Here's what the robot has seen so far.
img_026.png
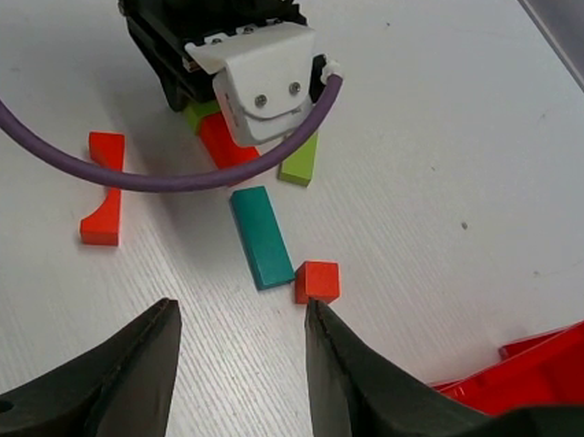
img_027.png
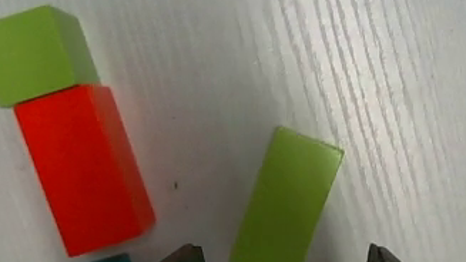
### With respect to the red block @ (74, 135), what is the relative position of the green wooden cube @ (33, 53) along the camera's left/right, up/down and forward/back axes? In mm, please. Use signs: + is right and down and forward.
(-11, -24, -5)

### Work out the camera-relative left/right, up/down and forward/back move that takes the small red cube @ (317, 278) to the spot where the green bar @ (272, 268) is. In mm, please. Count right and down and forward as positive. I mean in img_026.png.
(-31, -6, 10)

